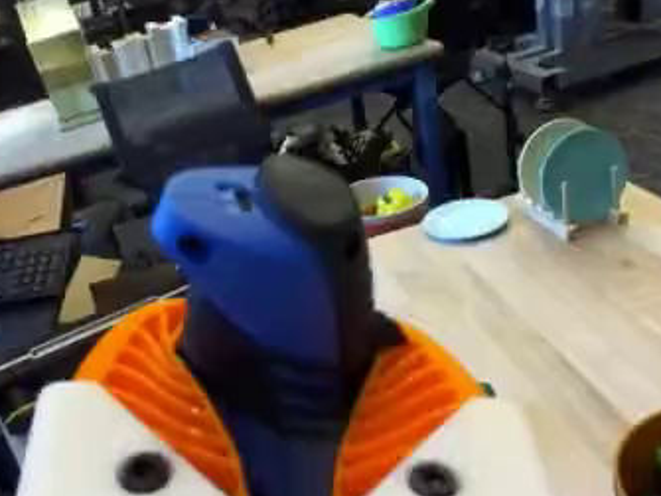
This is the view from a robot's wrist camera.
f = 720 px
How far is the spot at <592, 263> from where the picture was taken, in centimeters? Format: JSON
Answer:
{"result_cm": 84.8}
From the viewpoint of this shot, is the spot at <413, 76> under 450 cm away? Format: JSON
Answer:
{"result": true}
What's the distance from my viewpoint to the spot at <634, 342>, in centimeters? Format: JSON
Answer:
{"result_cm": 71.2}
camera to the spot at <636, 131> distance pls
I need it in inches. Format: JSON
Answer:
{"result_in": 132.9}
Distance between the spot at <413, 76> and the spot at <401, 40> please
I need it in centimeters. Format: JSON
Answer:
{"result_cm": 11.7}
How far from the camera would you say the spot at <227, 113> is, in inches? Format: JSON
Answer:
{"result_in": 82.3}
